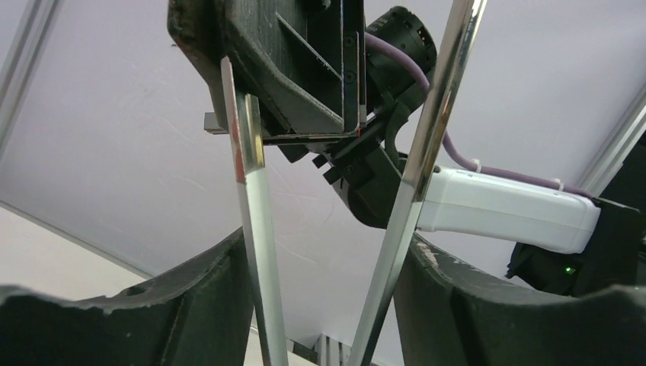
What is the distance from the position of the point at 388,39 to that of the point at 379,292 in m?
0.187

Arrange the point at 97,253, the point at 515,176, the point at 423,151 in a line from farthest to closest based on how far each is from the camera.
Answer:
the point at 97,253, the point at 515,176, the point at 423,151

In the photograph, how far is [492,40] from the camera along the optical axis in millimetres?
589

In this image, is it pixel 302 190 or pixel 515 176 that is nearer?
pixel 515 176

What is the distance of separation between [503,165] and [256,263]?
0.644 m

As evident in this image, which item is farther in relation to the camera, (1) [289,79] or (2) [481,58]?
(2) [481,58]

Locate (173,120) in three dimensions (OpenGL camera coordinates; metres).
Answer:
(-0.291, 0.119, -0.616)

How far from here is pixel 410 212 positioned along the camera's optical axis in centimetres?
9.3

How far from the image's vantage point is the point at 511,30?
587mm

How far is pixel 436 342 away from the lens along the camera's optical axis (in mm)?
83

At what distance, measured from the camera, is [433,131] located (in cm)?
8.7

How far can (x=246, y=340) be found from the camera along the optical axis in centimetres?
11.9

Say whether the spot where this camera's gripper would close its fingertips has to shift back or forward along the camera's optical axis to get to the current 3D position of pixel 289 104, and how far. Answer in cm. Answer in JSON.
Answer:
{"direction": "back", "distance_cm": 3.9}

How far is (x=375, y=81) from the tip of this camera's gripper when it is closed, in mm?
126

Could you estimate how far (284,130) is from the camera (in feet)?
0.422

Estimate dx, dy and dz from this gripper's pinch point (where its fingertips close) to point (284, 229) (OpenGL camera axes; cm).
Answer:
(-8.4, -7.2, -50.4)

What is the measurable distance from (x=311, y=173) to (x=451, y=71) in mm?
557

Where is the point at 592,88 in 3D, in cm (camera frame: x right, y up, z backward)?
(49.2, 17.8, -60.7)

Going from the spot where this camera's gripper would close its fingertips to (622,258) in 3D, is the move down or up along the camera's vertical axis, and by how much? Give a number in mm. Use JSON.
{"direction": "down", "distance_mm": 49}

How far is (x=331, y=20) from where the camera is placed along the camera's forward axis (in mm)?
145

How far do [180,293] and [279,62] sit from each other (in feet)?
0.230

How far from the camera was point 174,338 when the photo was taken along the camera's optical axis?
0.064 meters

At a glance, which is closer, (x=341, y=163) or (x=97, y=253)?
(x=341, y=163)

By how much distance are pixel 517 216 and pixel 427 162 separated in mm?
248

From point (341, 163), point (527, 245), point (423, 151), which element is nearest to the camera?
point (423, 151)

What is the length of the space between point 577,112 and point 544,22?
7.01 inches

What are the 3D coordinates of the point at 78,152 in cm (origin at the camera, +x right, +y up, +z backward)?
(-47.6, 6.1, -62.0)
